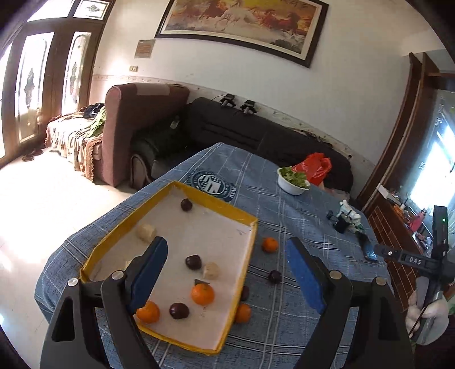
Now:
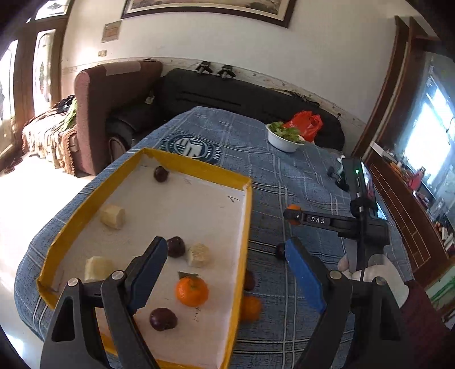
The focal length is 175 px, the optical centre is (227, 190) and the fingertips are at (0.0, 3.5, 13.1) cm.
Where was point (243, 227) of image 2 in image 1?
[246, 255]
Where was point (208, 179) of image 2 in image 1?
[223, 214]
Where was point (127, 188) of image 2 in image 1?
[159, 212]
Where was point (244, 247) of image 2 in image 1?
[245, 269]
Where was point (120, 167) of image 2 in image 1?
[155, 194]
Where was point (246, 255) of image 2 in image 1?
[245, 275]
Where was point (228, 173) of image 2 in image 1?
[239, 211]
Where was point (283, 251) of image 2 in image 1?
[274, 276]
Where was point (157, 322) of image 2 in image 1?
[175, 312]
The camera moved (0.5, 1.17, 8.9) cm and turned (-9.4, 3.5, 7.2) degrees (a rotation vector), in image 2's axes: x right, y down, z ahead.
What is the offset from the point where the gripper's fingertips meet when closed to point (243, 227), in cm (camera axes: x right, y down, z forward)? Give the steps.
Same point in image 1: (246, 255)
Lens distortion: small
With the camera's turn undone = (246, 255) rotated by (9.4, -3.5, -7.2) degrees = (240, 222)
Shift in y = 222 - 227 = -5 px, too small to triangulate
Estimated depth ≈ 25.6 cm
Right of the camera = (x - centre x) · depth / focal length = (243 - 227) · 25.6 / 175 = 2.3 cm
Down from the camera = (y - centre y) · depth / focal length = (227 - 190) · 25.6 / 175 = 5.4 cm
From the fingertips = (right, down, depth) - fingertips = (2.3, 5.4, 25.6) - (0.0, 3.5, 13.1) = (2.3, 1.9, 12.5) cm
Between the fingers? no
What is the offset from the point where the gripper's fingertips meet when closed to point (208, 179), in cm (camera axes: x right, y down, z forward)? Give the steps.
Same point in image 1: (223, 214)
Lens distortion: small
With the camera's turn undone = (223, 214) rotated by (9.4, -3.5, -7.2) degrees = (214, 186)
Shift in y = 186 - 179 = 7 px, too small to triangulate
Estimated depth ≈ 34.2 cm
Right of the camera = (x - centre x) · depth / focal length = (208 - 227) · 34.2 / 175 = -3.7 cm
Down from the camera = (y - centre y) · depth / focal length = (179 - 190) · 34.2 / 175 = -2.1 cm
From the fingertips = (right, down, depth) - fingertips = (-3.7, -2.1, 34.2) - (0.0, 3.5, 13.1) = (-3.7, -5.6, 21.1) cm
Between the fingers? no
